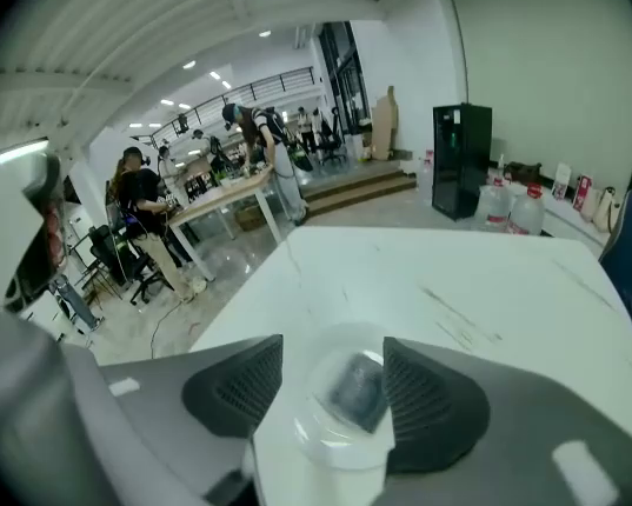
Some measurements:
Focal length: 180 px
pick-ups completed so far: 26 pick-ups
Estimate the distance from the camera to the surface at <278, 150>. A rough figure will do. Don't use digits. One thousand nine hundred forty-eight millimetres.
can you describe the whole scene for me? a gripper is reaching over a white marbled table in a big, bright indoor space with a white ceiling and a railing up above. people are standing around a wooden-topped table on the left, with some steps behind them. on the right there's a black cabinet, some large clear bottles and a few things on a white ledge.
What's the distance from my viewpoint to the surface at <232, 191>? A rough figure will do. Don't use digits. One thousand five hundred nine millimetres.
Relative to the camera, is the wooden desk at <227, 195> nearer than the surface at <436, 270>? No.
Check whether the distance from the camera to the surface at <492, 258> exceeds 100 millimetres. Yes.
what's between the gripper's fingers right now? a small dark grey object
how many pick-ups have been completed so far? 26 pick-ups have been completed so far.
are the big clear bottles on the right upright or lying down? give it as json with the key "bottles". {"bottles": "upright"}
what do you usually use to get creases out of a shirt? an iron
